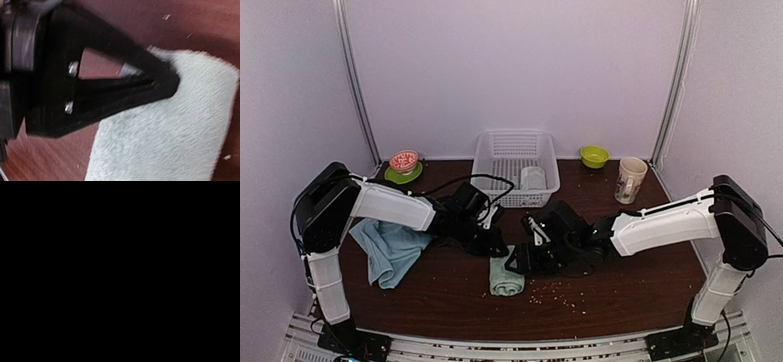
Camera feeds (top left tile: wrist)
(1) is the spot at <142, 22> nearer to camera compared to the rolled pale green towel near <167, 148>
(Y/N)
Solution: N
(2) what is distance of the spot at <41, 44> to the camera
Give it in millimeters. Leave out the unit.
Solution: 80
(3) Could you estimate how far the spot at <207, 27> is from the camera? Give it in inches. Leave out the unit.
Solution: 5.7
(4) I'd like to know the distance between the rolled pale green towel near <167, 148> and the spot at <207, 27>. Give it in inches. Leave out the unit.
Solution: 3.6
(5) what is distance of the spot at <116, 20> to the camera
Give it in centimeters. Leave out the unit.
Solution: 20.2
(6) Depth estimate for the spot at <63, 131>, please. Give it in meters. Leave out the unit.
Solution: 0.109
